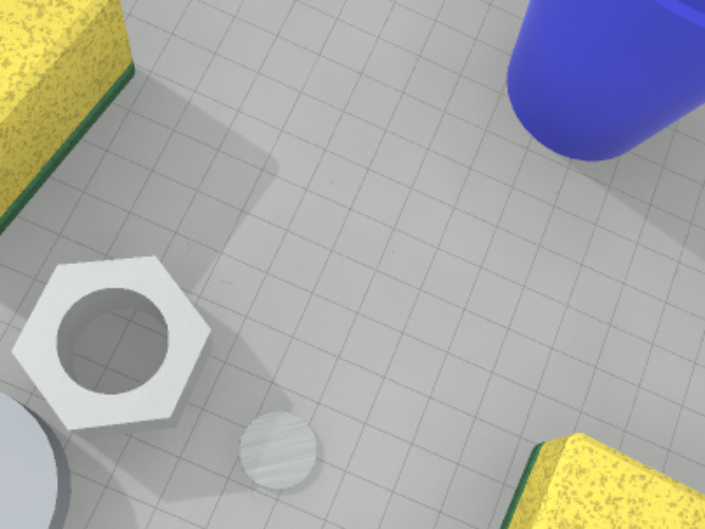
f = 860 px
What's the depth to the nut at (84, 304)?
0.204 m
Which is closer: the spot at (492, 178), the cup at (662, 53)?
the cup at (662, 53)
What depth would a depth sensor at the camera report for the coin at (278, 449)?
0.213 m
